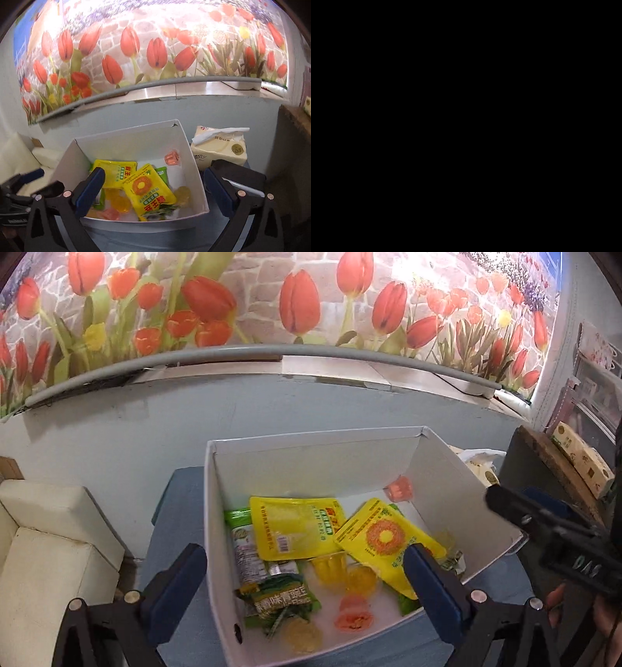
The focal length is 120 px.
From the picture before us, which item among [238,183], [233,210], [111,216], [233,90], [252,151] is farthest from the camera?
[252,151]

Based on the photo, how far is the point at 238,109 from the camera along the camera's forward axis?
33.6cm

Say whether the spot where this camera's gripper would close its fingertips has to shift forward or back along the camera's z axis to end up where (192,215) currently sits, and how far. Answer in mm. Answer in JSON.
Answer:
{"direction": "back", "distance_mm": 26}

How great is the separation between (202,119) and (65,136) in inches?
28.41

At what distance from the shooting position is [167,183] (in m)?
0.26

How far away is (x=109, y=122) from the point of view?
1.504ft

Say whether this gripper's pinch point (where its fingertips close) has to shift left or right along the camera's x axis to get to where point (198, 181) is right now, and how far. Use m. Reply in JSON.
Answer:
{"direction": "right", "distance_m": 0.060}

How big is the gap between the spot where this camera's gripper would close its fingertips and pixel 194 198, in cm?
10.7

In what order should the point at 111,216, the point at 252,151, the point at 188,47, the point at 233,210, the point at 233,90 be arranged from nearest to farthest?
the point at 233,210 → the point at 111,216 → the point at 188,47 → the point at 233,90 → the point at 252,151

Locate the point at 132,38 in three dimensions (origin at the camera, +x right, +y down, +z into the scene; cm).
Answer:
(-5.7, -26.9, 25.4)

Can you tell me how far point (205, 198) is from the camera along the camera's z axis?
0.12m

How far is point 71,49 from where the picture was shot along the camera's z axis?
259mm

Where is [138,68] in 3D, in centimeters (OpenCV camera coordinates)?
(-4.3, -19.6, 31.4)

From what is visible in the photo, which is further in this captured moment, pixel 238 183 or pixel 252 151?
pixel 252 151

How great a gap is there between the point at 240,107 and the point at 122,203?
0.47m

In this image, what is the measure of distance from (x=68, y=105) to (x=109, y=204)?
0.40m

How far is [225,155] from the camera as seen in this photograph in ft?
0.69

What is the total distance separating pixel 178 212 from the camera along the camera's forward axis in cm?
19.8

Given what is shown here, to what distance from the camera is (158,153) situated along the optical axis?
0.31 meters

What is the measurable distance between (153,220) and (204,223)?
101 millimetres

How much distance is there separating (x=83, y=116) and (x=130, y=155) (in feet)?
1.05

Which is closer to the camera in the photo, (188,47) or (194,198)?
(194,198)

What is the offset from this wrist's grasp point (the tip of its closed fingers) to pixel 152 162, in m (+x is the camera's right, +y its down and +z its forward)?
(-0.003, 0.043, 0.195)

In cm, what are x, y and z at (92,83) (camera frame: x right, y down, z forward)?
(-20.9, -17.1, 34.4)

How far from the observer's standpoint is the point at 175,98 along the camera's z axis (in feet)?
1.20

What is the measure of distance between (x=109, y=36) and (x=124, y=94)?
9.59 inches
